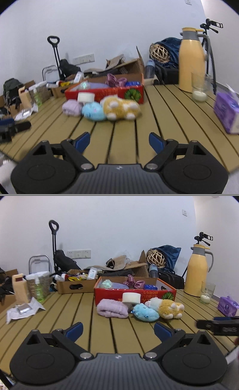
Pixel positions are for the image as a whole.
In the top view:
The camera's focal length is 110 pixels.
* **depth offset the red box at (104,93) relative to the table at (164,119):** 10.4 centimeters
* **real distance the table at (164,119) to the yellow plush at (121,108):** 12.5 centimeters
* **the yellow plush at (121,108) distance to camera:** 29.5 centimeters
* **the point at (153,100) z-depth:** 40.6 centimeters
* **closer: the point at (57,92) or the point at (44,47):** the point at (57,92)
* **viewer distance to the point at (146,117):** 31.5 centimeters
